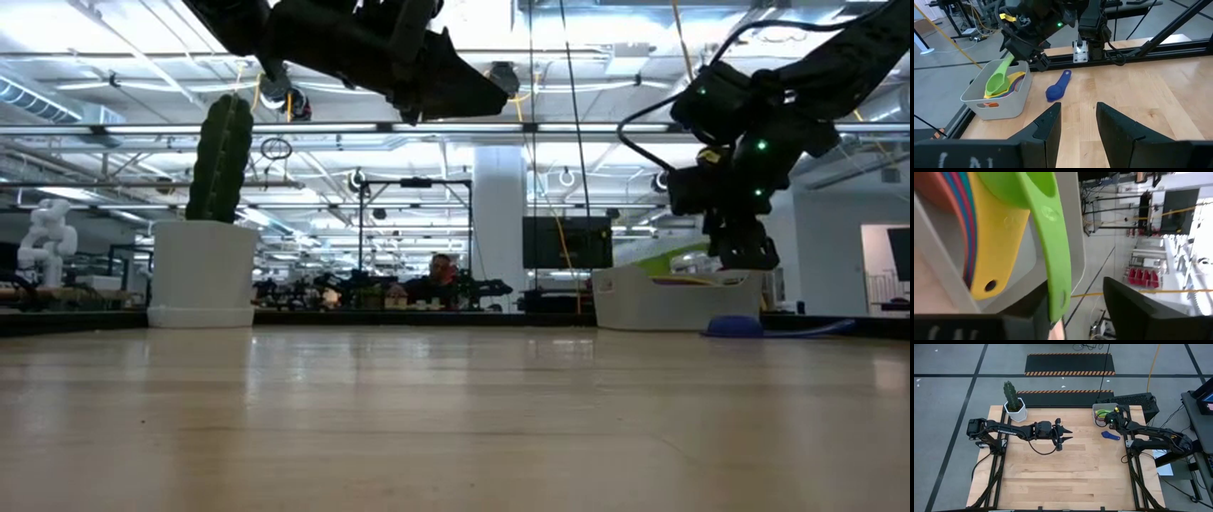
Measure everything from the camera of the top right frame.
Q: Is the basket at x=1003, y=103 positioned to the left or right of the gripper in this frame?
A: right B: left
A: B: left
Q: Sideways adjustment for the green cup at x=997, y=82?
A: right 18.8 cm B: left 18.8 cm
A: B: left 18.8 cm
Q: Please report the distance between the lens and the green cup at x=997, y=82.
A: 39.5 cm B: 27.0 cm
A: A: 39.5 cm
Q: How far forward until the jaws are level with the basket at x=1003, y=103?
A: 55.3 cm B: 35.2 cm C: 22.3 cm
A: C: 22.3 cm
